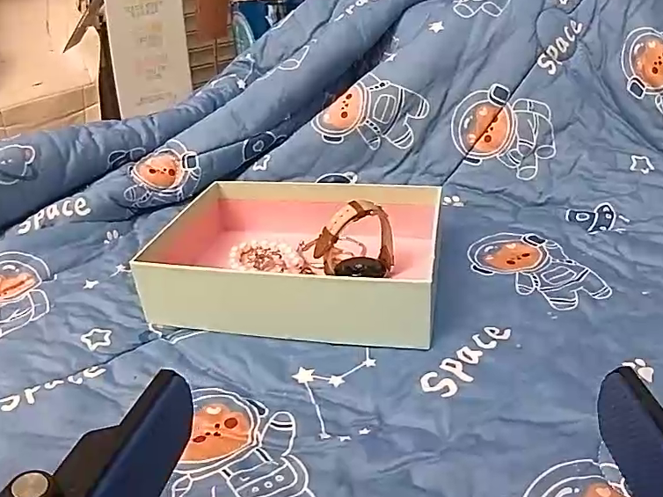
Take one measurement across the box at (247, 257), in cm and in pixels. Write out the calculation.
Real size: about 22.0 cm
Edge pixels: (138, 251), (435, 269)
Size in the image = sqrt((435 - 138)^2 + (269 - 251)^2) = 298 px
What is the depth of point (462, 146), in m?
0.528
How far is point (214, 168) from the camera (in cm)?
52.1
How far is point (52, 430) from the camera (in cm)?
23.8
